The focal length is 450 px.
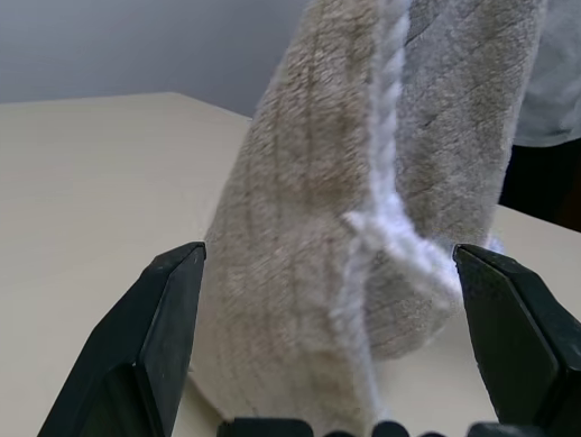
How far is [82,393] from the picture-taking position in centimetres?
6.7

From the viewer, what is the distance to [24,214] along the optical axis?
0.502 m

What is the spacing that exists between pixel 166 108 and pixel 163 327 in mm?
1050

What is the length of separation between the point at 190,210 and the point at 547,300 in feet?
1.691

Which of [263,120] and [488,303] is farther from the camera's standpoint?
[263,120]

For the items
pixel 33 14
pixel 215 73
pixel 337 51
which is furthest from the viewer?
pixel 215 73

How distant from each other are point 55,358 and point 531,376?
0.328m

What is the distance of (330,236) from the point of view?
16.6cm

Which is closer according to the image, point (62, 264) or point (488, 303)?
point (488, 303)

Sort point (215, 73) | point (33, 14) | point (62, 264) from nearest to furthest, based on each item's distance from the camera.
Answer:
point (62, 264) → point (33, 14) → point (215, 73)

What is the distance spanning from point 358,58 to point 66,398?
126 mm

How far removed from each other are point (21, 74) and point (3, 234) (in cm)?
66.6

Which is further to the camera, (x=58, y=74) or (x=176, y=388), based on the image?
(x=58, y=74)

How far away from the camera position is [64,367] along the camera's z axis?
31.2 centimetres

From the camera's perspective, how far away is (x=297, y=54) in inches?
6.22

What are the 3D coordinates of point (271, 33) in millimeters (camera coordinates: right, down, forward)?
(-60, -600, 1427)

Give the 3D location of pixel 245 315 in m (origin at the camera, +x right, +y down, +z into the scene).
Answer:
(-0.020, 0.043, 0.199)

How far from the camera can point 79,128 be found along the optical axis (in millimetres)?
819

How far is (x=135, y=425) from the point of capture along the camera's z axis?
0.078 meters

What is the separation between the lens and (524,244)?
621mm

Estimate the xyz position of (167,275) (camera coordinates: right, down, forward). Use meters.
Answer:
(-0.026, 0.012, 0.094)

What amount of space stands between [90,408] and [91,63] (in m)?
1.158

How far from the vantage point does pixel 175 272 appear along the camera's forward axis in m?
0.097
